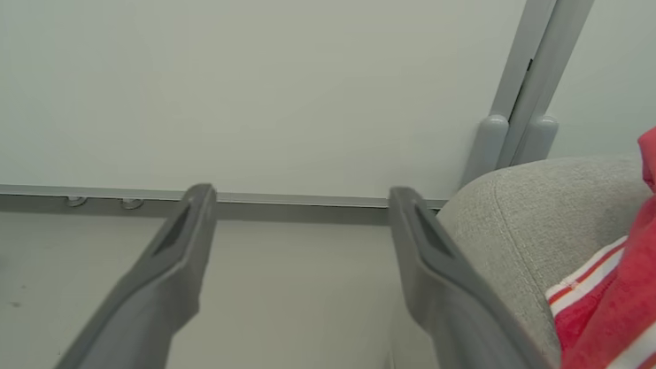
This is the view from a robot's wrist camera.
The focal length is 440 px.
> From where this photo was taken, how far away is the surface at (x=197, y=59)? (in cm) Tell me briefly.
Measured from the camera, the surface at (x=197, y=59) is 53.6 cm away.
> From where this photo was taken, how far away is the surface at (x=251, y=365)? (in cm) Tell me briefly.
Measured from the camera, the surface at (x=251, y=365) is 54.9 cm away.
> From where this photo was taken, how far away is the surface at (x=24, y=19)? (in cm) Tell me briefly.
Measured from the camera, the surface at (x=24, y=19) is 48.8 cm away.
> From where this photo was taken, how far away is the surface at (x=303, y=143)? (in cm) Tell me briefly.
Measured from the camera, the surface at (x=303, y=143) is 62.5 cm away.
> From where this photo was taken, how far away is the surface at (x=156, y=258)? (in cm) Tell me briefly.
Measured from the camera, the surface at (x=156, y=258) is 8.3 cm away.
